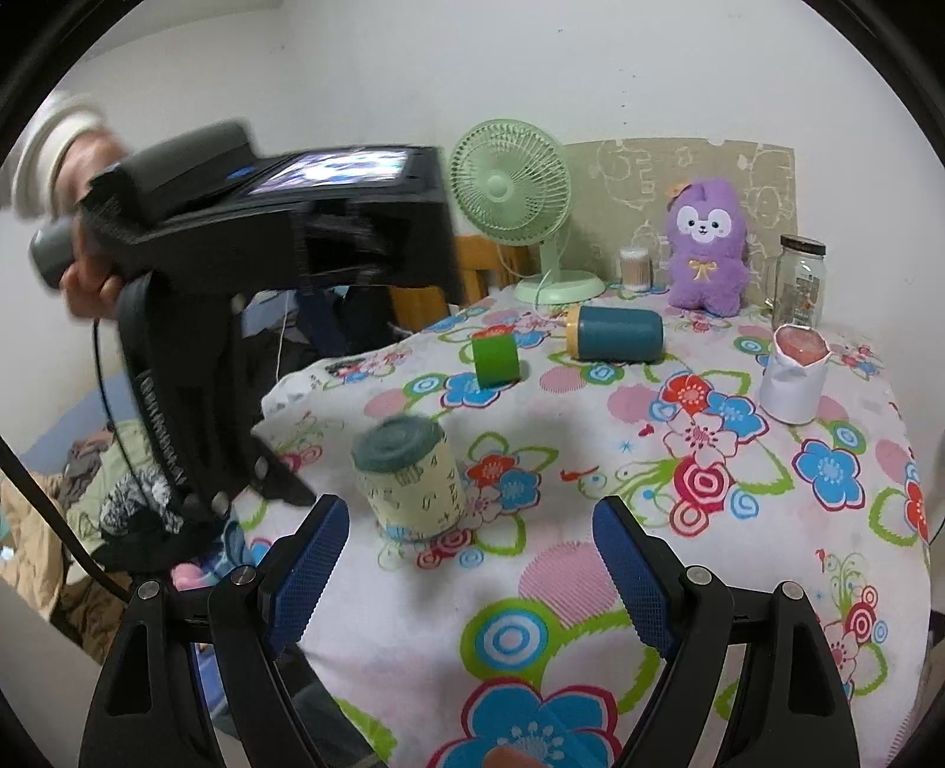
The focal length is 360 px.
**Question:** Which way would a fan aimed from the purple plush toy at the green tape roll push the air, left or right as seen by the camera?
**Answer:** left

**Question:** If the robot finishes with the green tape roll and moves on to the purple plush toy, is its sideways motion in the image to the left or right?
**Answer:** right

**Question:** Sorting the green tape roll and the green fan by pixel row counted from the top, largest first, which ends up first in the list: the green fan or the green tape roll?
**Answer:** the green tape roll

